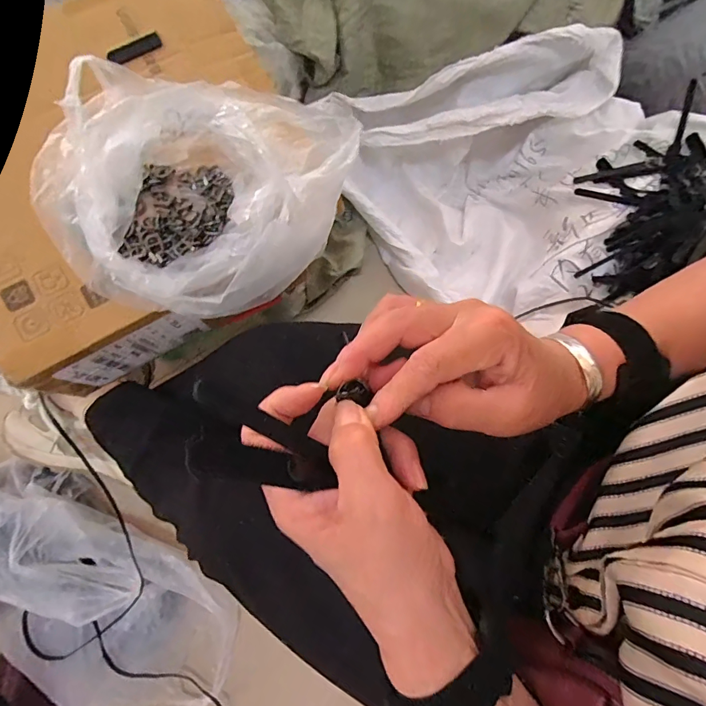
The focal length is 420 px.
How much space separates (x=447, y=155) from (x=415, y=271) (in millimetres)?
218

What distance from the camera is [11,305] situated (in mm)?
413

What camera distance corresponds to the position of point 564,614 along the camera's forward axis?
230mm

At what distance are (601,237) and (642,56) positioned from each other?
0.356 metres

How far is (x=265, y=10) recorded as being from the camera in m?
0.733

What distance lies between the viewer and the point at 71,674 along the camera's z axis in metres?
0.582

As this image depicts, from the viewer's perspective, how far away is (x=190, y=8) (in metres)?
0.479

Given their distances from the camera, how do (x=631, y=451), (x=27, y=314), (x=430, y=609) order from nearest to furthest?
(x=430, y=609) < (x=631, y=451) < (x=27, y=314)

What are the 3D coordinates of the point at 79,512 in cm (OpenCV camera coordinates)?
(-39.6, 23.2, 61.5)

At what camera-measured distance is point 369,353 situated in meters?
0.213

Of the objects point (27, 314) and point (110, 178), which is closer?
point (110, 178)

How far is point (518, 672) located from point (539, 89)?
2.682ft

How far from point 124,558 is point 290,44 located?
0.811m

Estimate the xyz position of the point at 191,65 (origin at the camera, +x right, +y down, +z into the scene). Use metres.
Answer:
(-0.180, -0.321, 0.473)

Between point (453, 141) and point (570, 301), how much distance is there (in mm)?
322

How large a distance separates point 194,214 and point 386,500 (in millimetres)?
382

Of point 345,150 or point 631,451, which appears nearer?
point 631,451

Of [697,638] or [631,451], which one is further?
[631,451]

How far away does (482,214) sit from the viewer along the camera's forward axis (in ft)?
2.530

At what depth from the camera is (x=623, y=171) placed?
65.9cm

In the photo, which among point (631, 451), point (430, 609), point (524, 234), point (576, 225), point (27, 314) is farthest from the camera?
point (524, 234)

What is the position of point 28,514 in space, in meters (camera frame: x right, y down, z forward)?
(-0.434, 0.215, 0.566)

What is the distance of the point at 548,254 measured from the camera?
675 mm
